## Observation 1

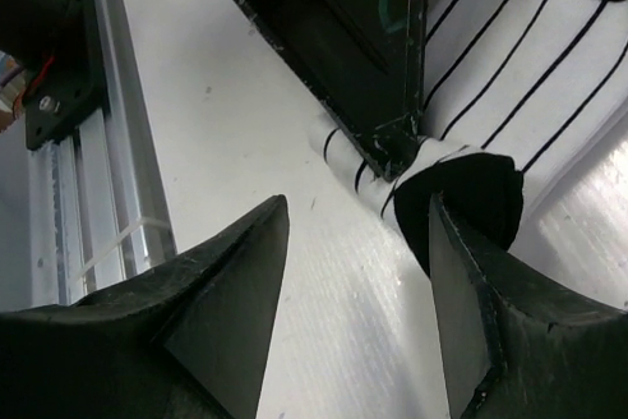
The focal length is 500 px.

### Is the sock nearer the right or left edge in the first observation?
right

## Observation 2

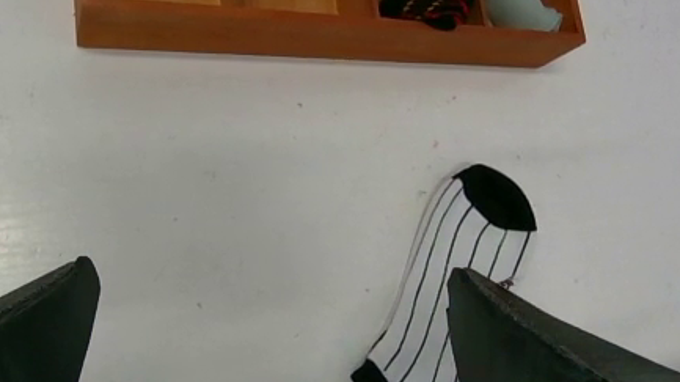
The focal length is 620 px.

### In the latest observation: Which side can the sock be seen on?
right

